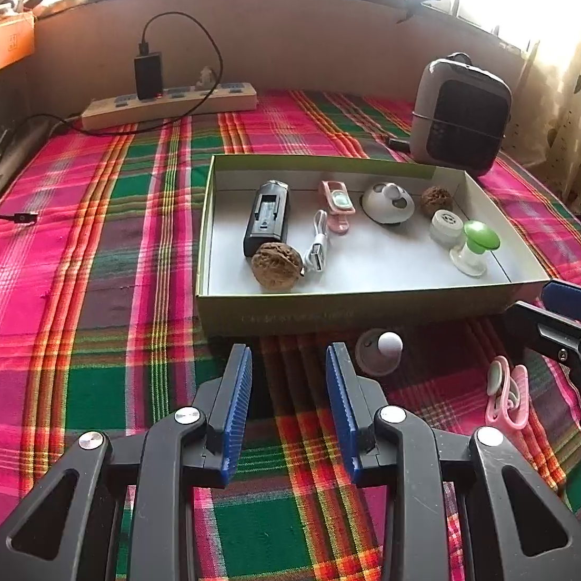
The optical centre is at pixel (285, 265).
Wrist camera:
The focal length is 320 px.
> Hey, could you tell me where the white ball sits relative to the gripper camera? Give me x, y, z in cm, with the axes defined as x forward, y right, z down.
(14.5, 4.6, 3.7)
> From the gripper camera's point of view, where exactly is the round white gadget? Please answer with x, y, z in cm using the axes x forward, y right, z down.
(24.8, 8.1, -5.2)
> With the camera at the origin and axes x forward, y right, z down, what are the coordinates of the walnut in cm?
(18.3, -0.6, -0.2)
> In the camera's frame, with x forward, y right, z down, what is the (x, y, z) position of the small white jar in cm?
(23.6, 12.7, -3.4)
